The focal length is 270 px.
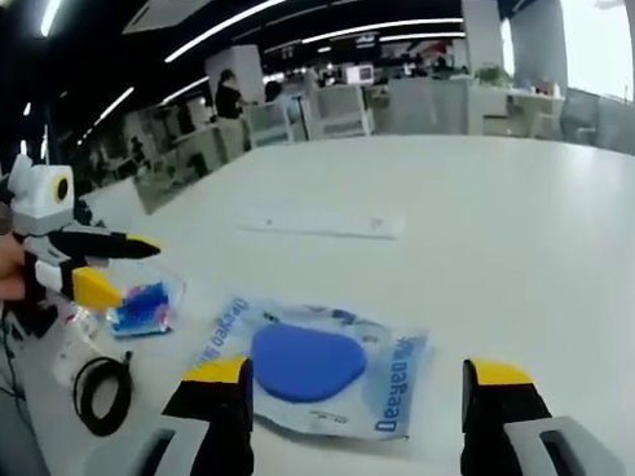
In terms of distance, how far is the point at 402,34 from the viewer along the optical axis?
4040 mm

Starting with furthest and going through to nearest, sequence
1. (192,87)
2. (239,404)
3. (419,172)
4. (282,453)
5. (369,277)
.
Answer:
(192,87), (419,172), (369,277), (282,453), (239,404)

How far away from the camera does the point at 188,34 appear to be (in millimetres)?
3342

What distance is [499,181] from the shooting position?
442mm

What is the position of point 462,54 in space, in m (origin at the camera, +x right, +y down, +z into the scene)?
(2.680, -3.605, 3.892)

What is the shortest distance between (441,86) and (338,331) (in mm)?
1447

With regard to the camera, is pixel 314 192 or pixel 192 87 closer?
pixel 314 192

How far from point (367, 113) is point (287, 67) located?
4.783ft

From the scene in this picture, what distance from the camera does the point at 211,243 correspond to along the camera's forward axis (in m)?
0.48

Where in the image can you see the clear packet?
(312, 364)

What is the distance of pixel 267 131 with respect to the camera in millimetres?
2866

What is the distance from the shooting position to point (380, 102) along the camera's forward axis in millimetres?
2680

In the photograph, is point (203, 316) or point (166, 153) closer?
point (203, 316)

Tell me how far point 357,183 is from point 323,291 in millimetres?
313

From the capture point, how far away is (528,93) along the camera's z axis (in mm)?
2020

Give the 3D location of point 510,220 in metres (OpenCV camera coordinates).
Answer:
(0.284, -0.027, 0.335)

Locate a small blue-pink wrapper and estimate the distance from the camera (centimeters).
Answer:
(141, 304), 32.9 centimeters

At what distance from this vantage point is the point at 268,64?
3070mm

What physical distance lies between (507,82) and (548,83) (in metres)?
0.55
